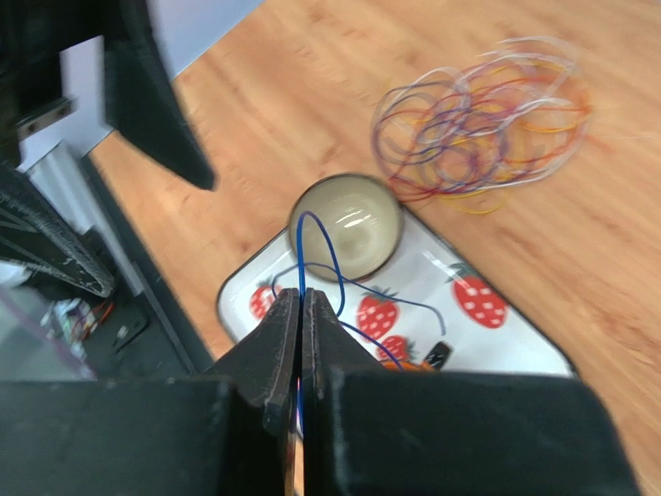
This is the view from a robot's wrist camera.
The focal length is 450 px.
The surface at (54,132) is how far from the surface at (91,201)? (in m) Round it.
0.16 meters.
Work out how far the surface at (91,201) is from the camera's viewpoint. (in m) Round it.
0.69 meters.
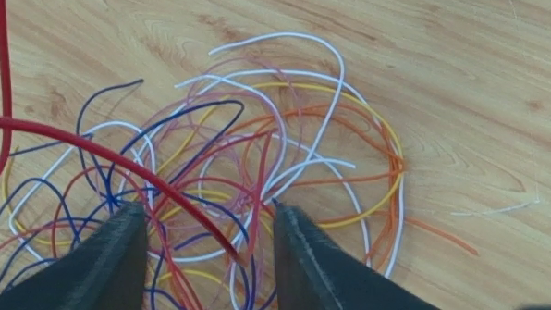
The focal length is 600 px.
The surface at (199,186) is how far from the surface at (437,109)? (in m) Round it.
0.15 meters.
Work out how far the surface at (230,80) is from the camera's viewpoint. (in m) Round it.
0.39 meters.
